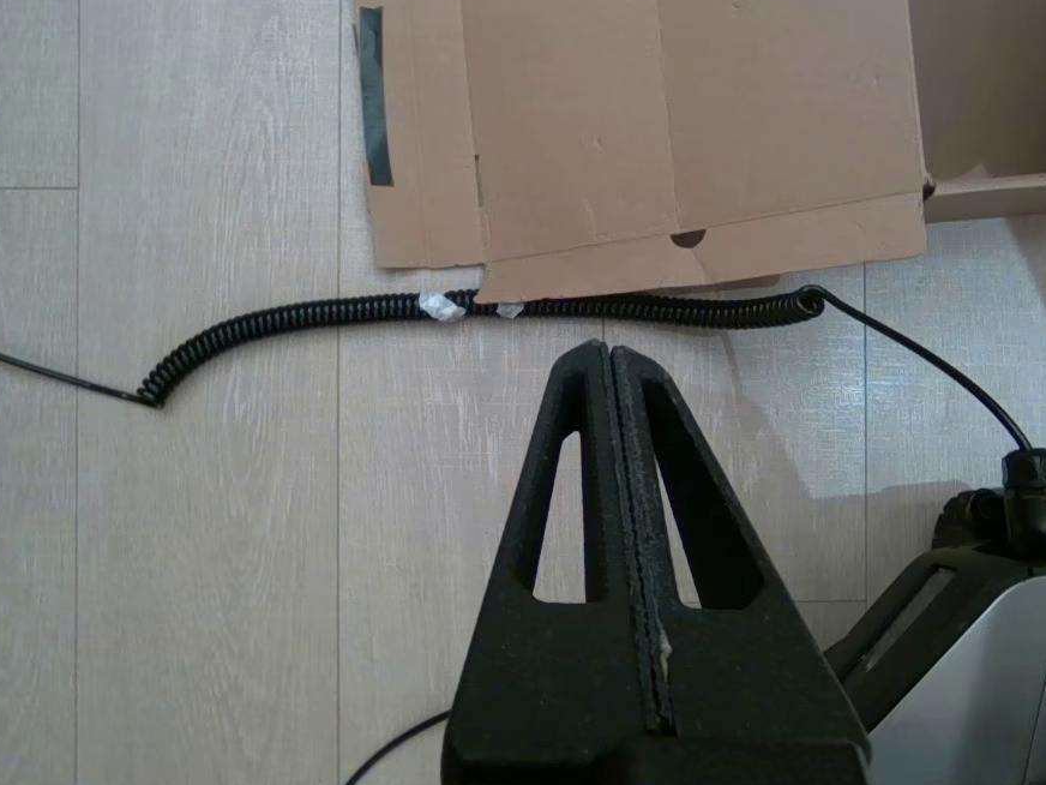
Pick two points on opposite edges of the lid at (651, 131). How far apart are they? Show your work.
True size ~ 39.0 cm
Opposite edges: (365, 131), (921, 131)
Size in the image = 921 - 365 = 556 px
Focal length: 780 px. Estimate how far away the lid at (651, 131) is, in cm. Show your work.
Depth = focal length * true size / size in the image = 780 * 39.0 / 556 = 54.7 cm
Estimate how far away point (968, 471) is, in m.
0.591
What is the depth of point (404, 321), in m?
0.588
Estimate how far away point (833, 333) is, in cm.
59.1
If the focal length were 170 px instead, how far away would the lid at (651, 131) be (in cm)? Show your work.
Depth = focal length * true size / size in the image = 170 * 39.0 / 556 = 11.9 cm
